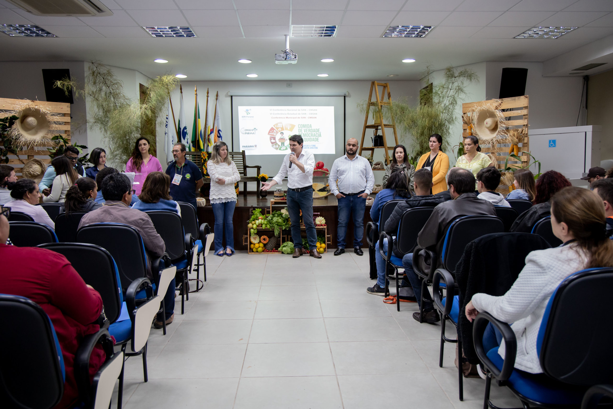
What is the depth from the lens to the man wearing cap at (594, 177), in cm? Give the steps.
Opposite edges: (589, 188), (606, 171)
Real span parallel to the image plane ≈ 23.5 cm
Apparent span = √((606 - 589)² + (188 - 171)²) = 24 px
Focal length ≈ 390 px
Depth = focal length × real span / apparent span = 390 × 23.5 / 24 = 381.9 cm
